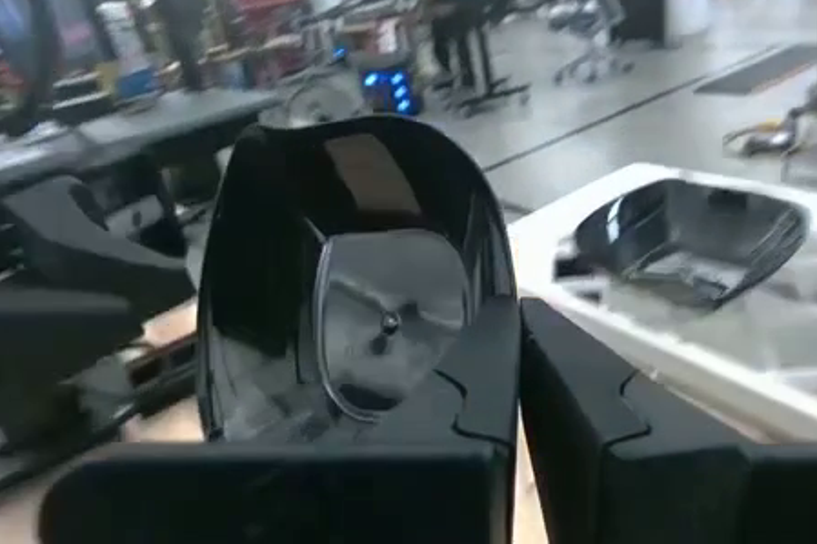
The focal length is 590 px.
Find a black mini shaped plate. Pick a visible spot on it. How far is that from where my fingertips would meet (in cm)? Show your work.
Where the fingertips would meet: pixel (517, 321), depth ≈ 10.9 cm
Black mini shaped plate: pixel (692, 241), depth ≈ 26.0 cm
Forward = object depth - fingertip depth = 26.0 - 10.9 = 15.1 cm
Right of the fingertips ≈ 9.2 cm
Down from the fingertips ≈ -1.0 cm
Total distance = sqrt(forward^2 + right^2 + down^2) = sqrt(15.1^2 + 9.2^2 + (-1.0)^2) = 17.7 cm
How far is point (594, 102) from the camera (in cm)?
412.0
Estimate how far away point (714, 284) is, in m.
0.231
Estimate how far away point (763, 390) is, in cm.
17.6
